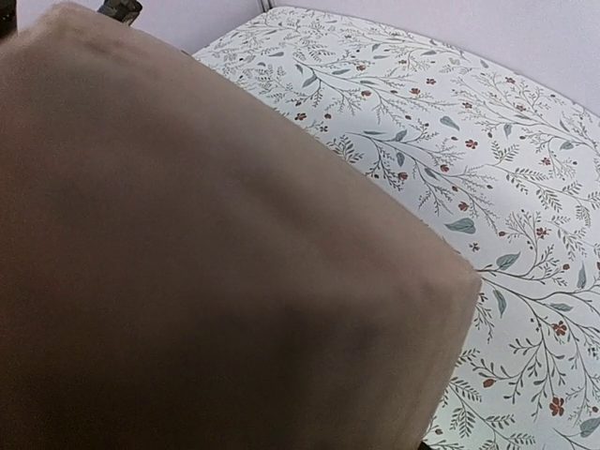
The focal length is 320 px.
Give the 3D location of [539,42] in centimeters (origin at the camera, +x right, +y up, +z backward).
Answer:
(38.0, 28.8, -35.4)

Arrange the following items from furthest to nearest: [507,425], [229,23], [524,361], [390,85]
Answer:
[229,23]
[390,85]
[524,361]
[507,425]

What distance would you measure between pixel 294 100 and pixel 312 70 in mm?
87

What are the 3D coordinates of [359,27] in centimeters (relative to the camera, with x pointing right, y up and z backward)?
(11.9, 39.9, -56.3)

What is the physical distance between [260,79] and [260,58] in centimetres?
7.9

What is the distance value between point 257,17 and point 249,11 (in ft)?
0.22

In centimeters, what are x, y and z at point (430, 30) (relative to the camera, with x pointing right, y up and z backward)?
(24.6, 36.7, -49.9)

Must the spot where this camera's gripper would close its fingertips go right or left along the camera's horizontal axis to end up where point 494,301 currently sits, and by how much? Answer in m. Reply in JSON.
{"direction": "right", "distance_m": 0.181}

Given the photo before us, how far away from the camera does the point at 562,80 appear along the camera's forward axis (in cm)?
36.5

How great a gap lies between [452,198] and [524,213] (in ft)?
0.29

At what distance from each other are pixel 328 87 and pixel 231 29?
44.8 centimetres

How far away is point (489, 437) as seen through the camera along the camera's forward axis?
0.20 meters

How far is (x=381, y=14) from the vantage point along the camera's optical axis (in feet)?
1.79

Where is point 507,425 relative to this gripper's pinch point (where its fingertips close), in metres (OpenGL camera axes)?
(0.177, -0.121, -0.104)

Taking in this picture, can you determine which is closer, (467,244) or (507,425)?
(507,425)

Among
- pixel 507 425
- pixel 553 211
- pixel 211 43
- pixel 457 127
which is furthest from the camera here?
pixel 211 43

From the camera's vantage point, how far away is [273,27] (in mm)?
631

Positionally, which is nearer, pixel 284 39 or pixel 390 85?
pixel 390 85

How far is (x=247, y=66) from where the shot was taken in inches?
21.53

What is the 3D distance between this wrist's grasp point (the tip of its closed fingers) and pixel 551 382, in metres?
0.27

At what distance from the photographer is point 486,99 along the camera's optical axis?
39.6 cm

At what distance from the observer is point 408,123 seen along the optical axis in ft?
1.29

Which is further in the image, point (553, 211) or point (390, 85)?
point (390, 85)

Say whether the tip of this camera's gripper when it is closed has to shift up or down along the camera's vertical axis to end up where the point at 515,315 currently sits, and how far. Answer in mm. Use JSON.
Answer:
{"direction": "down", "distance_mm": 34}

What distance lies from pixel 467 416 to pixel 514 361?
66 mm

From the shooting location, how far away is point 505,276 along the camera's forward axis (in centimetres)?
26.8

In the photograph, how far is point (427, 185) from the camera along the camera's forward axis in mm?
339
